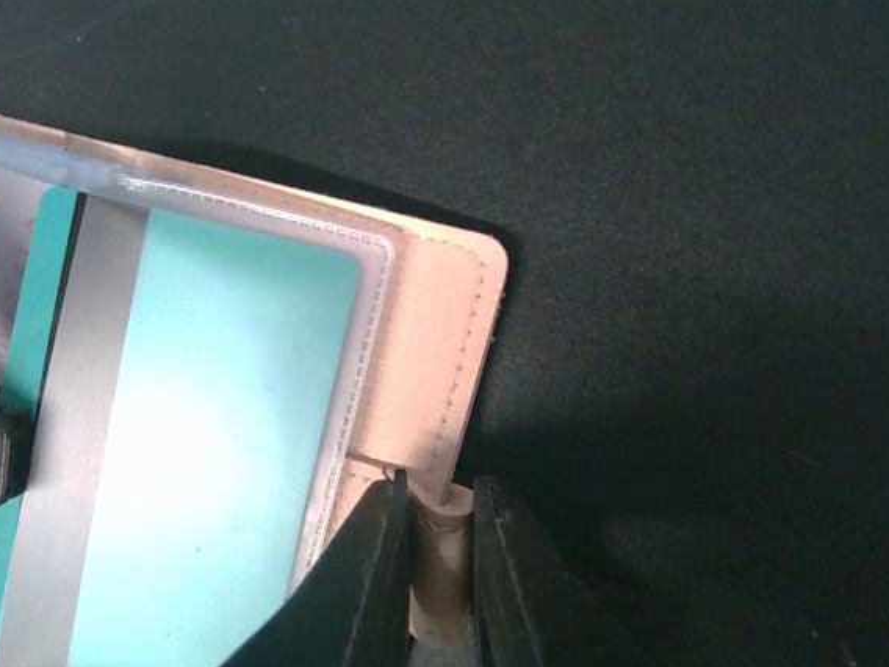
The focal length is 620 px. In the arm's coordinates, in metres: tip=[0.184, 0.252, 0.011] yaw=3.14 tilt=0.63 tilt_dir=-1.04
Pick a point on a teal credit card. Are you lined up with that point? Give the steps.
Teal credit card: at (196, 349)
Going straight down, the gripper lands at: (441, 511)
Error right in the image ≈ -0.038 m
Error up in the image ≈ 0.025 m
Image right, in the arm's axes = (cos(yaw), sin(yaw)) = (cos(3.14), sin(3.14)) = (-1.000, 0.002)
Image up, in the arm's axes = (-sin(yaw), cos(yaw)) = (-0.002, -1.000)
Move = error right × image right + error up × image up = -0.038 × (-1.000, 0.002) + 0.025 × (-0.002, -1.000) = (0.038, -0.025) m
New position = tip + move = (0.184, 0.252) + (0.038, -0.025) = (0.222, 0.227) m
Length of the move = √(0.038² + (-0.025)²) = 0.045 m
Lined up (within 0.02 m)? 0.045 ≥ 0.02, so no
